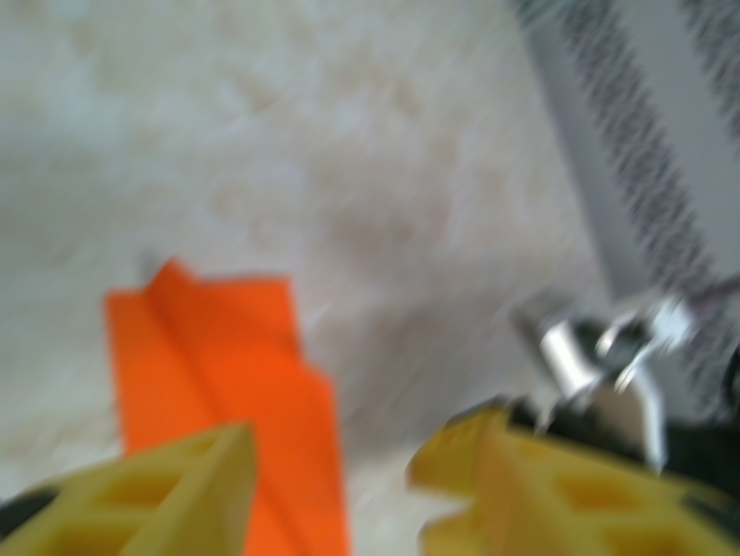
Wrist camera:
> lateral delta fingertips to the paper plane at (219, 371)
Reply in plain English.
Just about 70 mm left.
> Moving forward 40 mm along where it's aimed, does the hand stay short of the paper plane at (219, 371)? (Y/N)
Y
